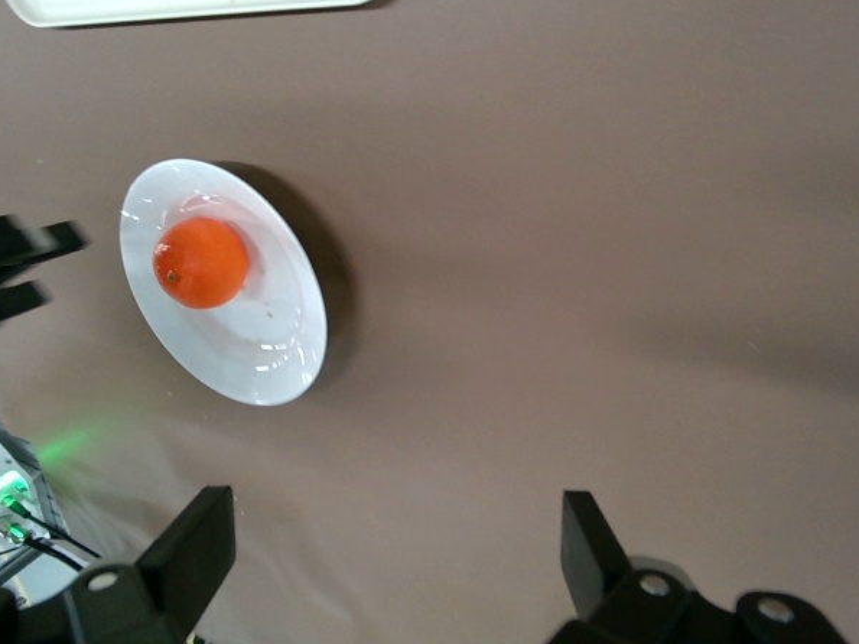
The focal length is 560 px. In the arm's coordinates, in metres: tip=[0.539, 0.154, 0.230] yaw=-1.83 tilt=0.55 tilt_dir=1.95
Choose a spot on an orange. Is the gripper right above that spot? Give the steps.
Orange: pixel (201, 262)
Where the gripper would land: (582, 251)
Error right in the image: about -0.284 m
Error up in the image: about -0.033 m
Image right, in the arm's axes = (cos(yaw), sin(yaw)) = (cos(-1.83), sin(-1.83)) = (-0.256, -0.967)
Image up, in the arm's axes = (-sin(yaw), cos(yaw)) = (0.967, -0.256)
Move = error right * image right + error up * image up = -0.284 * (-0.256, -0.967) + (-0.033) * (0.967, -0.256) = (0.041, 0.283) m
New position = tip + move = (0.539, 0.154) + (0.041, 0.283) = (0.580, 0.437) m
Distance to move = sqrt(0.041^2 + 0.283^2) = 0.286 m
Lined up (within 0.02 m)? 0.286 >= 0.02, so no
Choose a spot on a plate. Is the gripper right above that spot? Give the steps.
Plate: pixel (276, 350)
Where the gripper would land: (582, 251)
Error right in the image: about -0.264 m
Error up in the image: about -0.133 m
Image right, in the arm's axes = (cos(yaw), sin(yaw)) = (cos(-1.83), sin(-1.83)) = (-0.256, -0.967)
Image up, in the arm's axes = (-sin(yaw), cos(yaw)) = (0.967, -0.256)
Move = error right * image right + error up * image up = -0.264 * (-0.256, -0.967) + (-0.133) * (0.967, -0.256) = (-0.061, 0.289) m
New position = tip + move = (0.539, 0.154) + (-0.061, 0.289) = (0.478, 0.443) m
Distance to move = sqrt((-0.061)^2 + 0.289^2) = 0.295 m
Lined up (within 0.02 m)? 0.295 >= 0.02, so no
